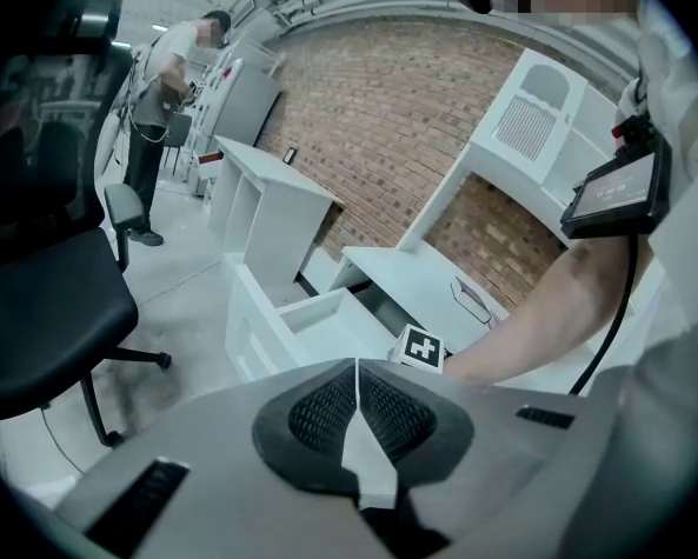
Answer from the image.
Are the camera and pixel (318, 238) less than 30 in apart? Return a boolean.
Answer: False
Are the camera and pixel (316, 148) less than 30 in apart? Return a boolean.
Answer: False
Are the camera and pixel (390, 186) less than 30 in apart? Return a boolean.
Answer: False
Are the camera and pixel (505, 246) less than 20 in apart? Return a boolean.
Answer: False
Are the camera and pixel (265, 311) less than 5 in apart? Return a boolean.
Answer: False
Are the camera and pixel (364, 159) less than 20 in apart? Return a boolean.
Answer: False
